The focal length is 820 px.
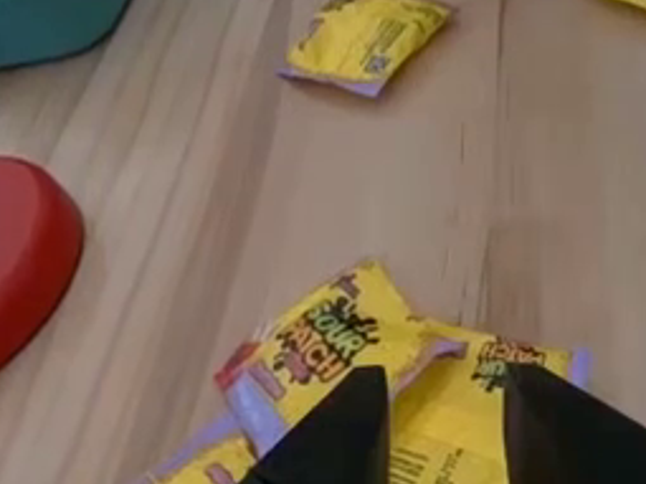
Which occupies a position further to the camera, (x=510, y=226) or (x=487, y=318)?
(x=510, y=226)

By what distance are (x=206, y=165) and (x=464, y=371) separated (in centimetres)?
19.7

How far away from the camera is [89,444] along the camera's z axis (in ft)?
1.072

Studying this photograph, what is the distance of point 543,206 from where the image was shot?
1.065ft

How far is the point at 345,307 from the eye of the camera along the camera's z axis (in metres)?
0.311

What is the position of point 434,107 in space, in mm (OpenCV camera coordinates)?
(53, -63, 386)

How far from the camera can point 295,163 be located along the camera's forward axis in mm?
395

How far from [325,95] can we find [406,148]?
6.8 centimetres

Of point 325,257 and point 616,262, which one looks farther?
point 325,257

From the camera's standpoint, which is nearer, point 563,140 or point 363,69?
point 563,140

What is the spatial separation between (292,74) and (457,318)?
0.625 feet

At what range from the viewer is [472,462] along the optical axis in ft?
0.832

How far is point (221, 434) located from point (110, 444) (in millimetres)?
54

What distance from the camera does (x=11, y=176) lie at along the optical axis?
421mm

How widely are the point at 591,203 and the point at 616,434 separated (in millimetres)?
251

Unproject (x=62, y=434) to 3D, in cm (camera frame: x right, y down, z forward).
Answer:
(-10.5, 7.8, 33.5)

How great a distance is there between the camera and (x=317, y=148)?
396mm

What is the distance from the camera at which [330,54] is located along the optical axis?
0.424m

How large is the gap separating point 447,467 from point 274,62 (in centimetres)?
27.2

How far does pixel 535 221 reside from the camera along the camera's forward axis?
32.1cm

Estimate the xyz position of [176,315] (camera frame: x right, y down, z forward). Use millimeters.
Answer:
(-63, 32, 357)

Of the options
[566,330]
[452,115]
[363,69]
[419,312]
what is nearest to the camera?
[566,330]

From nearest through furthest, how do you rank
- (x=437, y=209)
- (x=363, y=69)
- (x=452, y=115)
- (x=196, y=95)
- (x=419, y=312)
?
(x=419, y=312) → (x=437, y=209) → (x=452, y=115) → (x=363, y=69) → (x=196, y=95)
